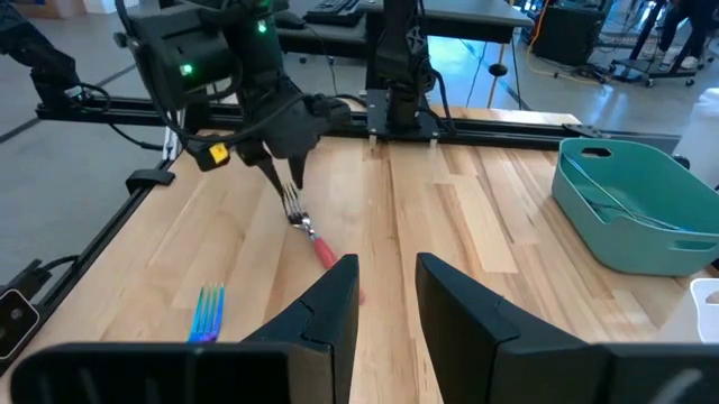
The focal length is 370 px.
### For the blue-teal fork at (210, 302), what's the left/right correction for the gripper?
Roughly 152 mm to the left for the blue-teal fork at (210, 302).

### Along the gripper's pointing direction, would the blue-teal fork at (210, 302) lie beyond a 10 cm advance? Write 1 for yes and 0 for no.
1

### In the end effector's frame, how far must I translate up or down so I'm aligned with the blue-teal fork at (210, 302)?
The gripper's vertical error to the blue-teal fork at (210, 302), expressed in its own frame, is 157 mm down.

